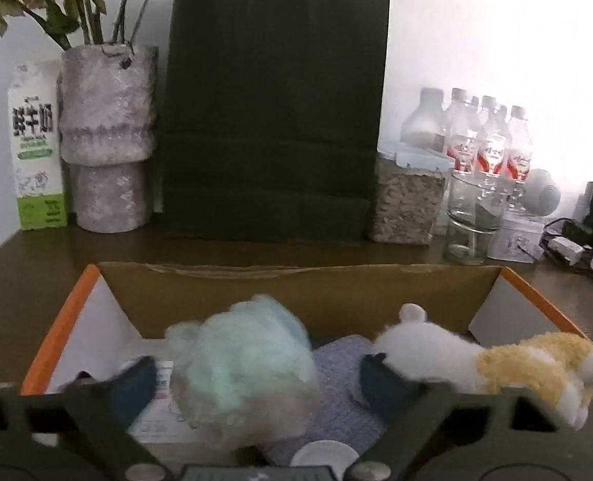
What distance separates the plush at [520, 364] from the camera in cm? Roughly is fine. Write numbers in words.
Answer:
fourteen centimetres
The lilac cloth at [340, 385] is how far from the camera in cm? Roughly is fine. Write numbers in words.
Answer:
nineteen centimetres
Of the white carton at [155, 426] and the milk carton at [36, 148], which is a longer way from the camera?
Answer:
the milk carton
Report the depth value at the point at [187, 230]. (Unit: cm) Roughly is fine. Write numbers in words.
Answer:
forty-six centimetres
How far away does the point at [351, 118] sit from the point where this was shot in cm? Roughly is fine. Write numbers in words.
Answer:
forty-three centimetres
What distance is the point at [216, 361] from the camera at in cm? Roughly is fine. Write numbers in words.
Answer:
twelve centimetres
